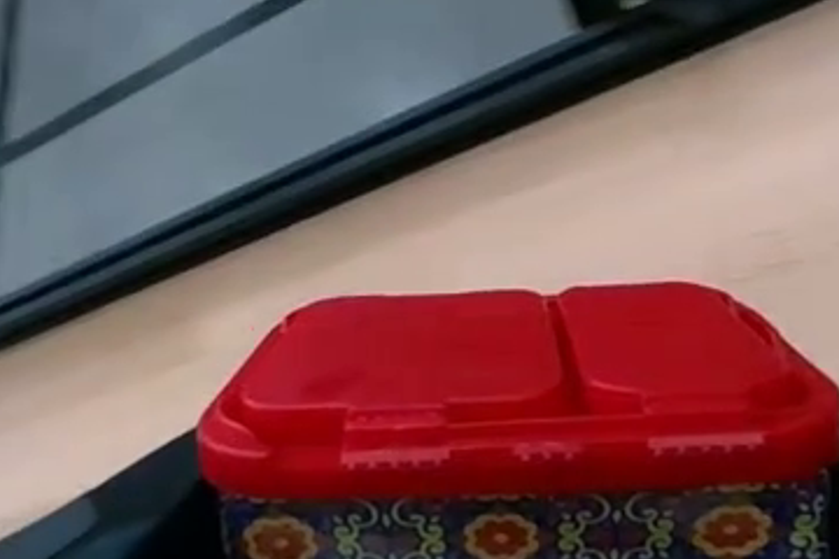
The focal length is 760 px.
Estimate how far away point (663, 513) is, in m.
0.07
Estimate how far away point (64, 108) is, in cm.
208.5
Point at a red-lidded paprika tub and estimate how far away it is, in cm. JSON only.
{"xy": [523, 504], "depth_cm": 6.9}
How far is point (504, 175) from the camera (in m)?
0.33
